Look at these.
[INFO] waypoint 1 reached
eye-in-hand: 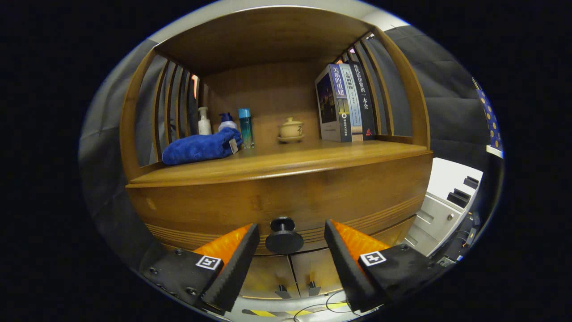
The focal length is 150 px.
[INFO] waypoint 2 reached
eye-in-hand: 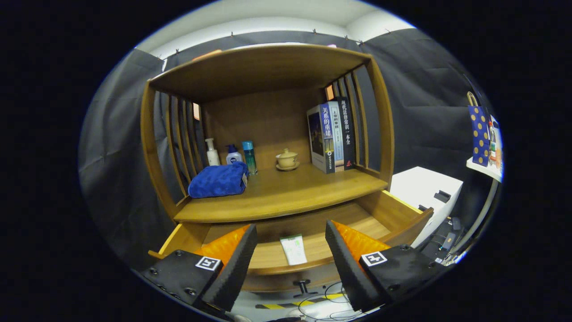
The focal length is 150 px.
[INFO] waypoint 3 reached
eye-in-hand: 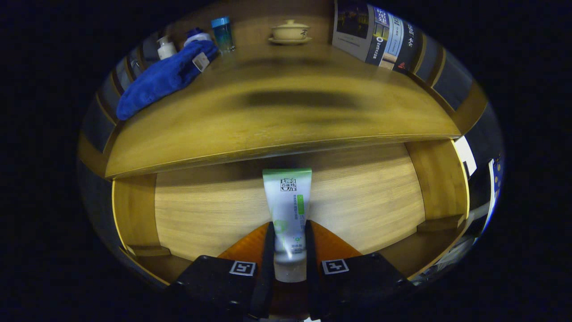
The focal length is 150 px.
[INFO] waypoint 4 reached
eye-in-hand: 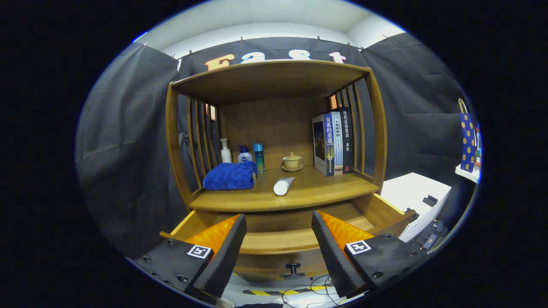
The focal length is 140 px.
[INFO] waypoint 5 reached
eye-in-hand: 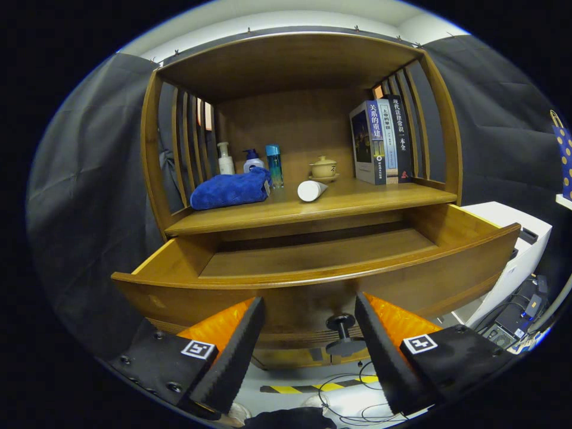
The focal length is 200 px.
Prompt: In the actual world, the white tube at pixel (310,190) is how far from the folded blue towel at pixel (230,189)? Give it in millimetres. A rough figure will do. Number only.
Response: 188

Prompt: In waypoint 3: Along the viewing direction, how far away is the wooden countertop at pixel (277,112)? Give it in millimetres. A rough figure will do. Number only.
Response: 133

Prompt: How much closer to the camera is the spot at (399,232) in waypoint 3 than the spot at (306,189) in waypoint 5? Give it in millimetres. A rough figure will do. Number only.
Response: 201

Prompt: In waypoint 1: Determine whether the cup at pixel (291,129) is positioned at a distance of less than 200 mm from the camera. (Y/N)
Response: N.

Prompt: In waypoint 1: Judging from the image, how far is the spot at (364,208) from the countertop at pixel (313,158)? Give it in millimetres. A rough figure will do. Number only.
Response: 121

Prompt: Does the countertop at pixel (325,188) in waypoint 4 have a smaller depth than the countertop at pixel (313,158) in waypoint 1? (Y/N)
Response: N.

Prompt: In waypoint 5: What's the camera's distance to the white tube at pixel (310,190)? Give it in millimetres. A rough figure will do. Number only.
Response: 371

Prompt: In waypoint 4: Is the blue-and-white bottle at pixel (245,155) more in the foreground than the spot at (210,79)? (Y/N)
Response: N.

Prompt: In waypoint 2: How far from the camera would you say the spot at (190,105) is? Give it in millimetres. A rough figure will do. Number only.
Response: 437

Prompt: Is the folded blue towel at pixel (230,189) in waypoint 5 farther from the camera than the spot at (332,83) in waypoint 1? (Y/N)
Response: Y.

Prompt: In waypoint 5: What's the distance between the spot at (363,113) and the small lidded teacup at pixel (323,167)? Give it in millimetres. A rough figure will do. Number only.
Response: 223

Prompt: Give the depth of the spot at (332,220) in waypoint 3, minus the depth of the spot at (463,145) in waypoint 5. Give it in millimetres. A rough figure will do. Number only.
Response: -637

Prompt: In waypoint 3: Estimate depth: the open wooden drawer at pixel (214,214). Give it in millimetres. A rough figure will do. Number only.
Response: 179

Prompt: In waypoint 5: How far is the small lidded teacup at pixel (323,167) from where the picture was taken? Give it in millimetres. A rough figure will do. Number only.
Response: 569

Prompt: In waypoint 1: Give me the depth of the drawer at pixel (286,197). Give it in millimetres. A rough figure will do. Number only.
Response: 178

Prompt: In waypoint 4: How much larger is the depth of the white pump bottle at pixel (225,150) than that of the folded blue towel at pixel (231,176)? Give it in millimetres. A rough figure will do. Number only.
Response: 179

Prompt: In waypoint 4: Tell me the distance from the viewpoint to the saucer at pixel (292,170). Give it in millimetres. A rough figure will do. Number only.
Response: 629

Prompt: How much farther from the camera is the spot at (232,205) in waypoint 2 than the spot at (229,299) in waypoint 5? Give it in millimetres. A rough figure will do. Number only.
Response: 174

